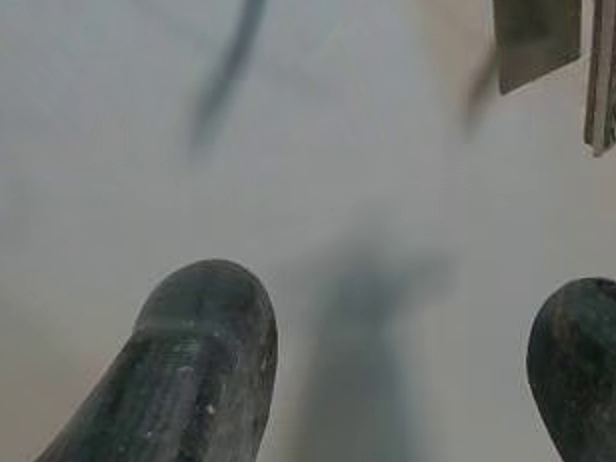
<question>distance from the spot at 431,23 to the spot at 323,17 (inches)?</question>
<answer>Approx. 0.9 inches.</answer>
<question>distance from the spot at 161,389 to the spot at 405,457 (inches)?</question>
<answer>Approx. 5.2 inches.</answer>
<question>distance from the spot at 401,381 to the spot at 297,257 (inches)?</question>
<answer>Approx. 1.6 inches.</answer>
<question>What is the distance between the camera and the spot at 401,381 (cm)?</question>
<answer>Approx. 18.3 centimeters.</answer>
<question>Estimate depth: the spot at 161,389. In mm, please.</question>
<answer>Approx. 69 millimeters.</answer>
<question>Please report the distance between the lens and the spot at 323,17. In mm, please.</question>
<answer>Approx. 154 millimeters.</answer>
